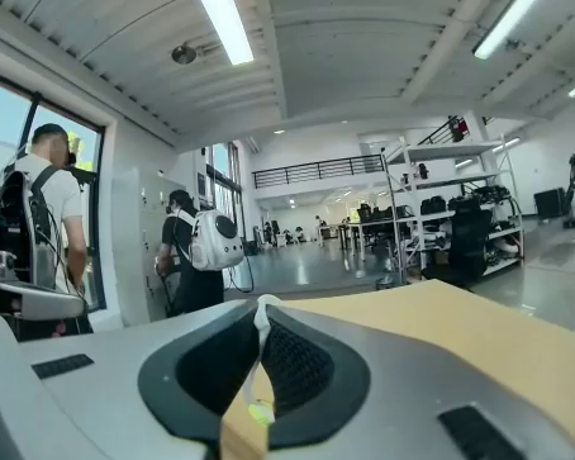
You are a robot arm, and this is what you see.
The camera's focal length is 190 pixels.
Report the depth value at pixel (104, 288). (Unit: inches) 61.3 inches.
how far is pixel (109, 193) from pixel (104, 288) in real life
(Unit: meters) 1.068 meters.
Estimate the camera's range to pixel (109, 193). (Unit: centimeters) 152.9 centimeters.
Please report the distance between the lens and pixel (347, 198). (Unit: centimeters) 502.5 centimeters.
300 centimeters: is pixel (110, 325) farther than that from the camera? No.
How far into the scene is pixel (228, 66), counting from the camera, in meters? 1.544 meters.
